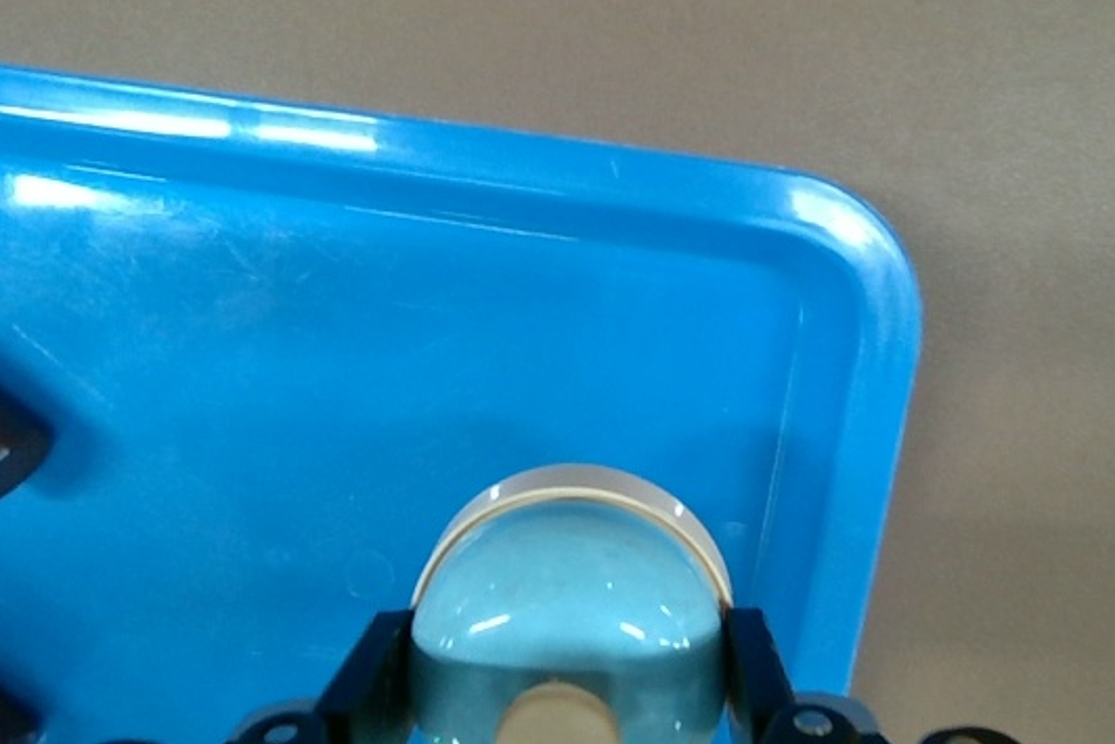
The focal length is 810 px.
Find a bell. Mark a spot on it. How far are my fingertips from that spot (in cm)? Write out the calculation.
Where the fingertips would meet: at (567, 644), depth ~ 16.4 cm
Bell: at (571, 650), depth ~ 12.7 cm
Ahead = object depth - fingertip depth = 12.7 - 16.4 = -3.7 cm
Right of the fingertips ~ 0.3 cm
Down from the fingertips ~ -1.3 cm
Distance = sqrt(ahead**2 + right**2 + down**2) = sqrt((-3.7)**2 + 0.3**2 + (-1.3)**2) = 3.9 cm
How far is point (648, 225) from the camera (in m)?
0.205
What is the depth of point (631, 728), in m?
0.127
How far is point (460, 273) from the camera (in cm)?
22.8
